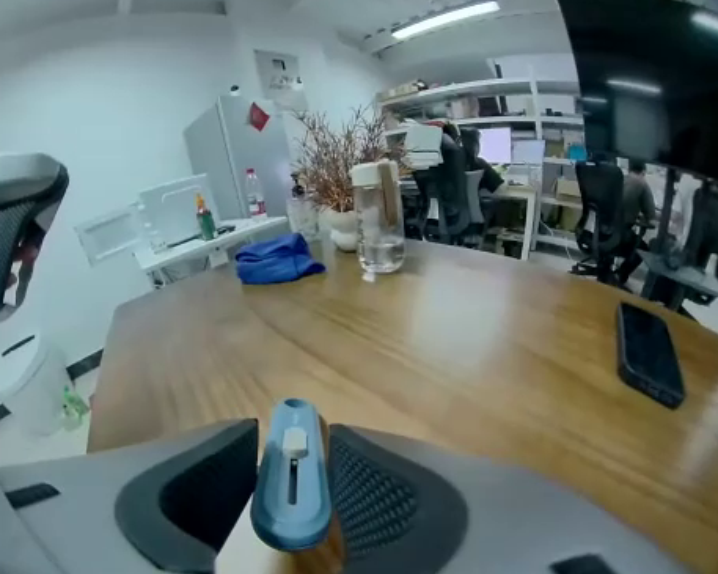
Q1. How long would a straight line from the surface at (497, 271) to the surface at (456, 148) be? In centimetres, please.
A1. about 152.1 cm

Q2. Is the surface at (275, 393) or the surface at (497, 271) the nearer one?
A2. the surface at (275, 393)

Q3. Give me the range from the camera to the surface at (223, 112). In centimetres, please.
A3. about 108.0 cm

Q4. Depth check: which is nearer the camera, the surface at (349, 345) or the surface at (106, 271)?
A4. the surface at (349, 345)

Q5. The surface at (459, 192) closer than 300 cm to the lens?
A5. yes

